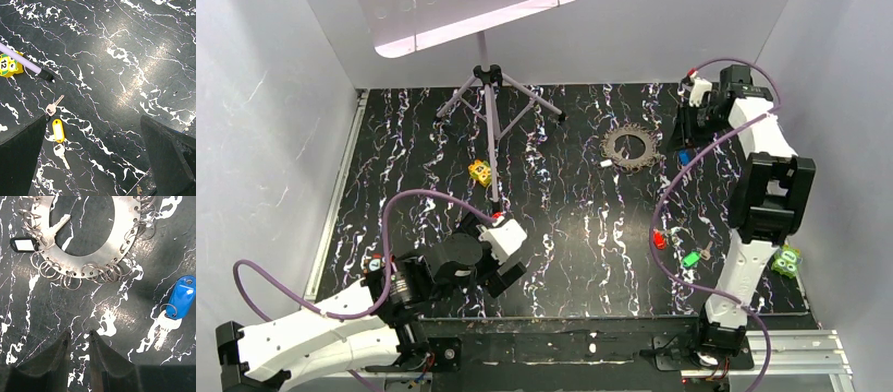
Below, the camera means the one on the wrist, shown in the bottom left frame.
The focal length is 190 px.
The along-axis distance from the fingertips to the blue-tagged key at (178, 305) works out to 0.050 m.
